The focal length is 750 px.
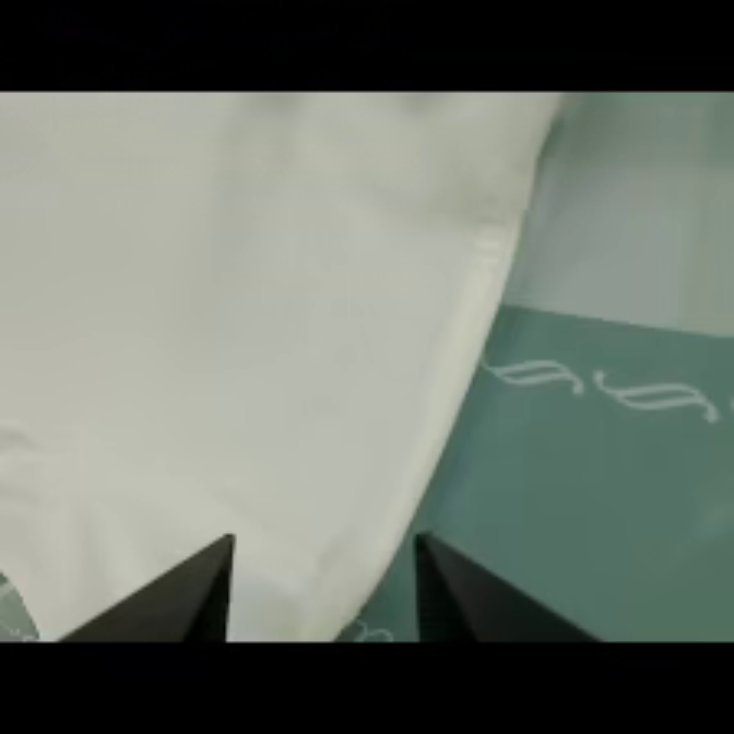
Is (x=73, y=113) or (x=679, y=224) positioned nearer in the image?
(x=679, y=224)

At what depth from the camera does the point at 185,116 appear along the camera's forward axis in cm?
26.7

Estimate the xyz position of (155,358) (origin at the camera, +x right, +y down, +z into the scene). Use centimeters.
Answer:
(-6.9, -2.1, 31.8)

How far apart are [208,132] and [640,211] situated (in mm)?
147

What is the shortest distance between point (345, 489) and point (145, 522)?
11.2 cm

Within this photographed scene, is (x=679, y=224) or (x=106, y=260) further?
(x=106, y=260)

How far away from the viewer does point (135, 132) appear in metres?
0.282

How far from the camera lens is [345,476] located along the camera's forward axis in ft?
0.926

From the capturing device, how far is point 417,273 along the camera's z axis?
23.9cm

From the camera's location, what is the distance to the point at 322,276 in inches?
10.22

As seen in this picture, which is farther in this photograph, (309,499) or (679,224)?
(309,499)

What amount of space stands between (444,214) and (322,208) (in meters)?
0.044

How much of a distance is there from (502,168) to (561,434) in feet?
0.266

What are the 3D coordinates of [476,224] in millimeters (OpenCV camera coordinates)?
(47, -54, 223)

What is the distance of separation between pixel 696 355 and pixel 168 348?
198 millimetres

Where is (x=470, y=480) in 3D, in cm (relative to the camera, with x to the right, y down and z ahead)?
(5.1, 2.5, 25.4)

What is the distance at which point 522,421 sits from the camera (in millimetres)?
236

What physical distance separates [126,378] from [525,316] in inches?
7.12

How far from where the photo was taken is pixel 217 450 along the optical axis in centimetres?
31.4

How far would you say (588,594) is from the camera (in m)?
0.243

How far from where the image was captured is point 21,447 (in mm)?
373
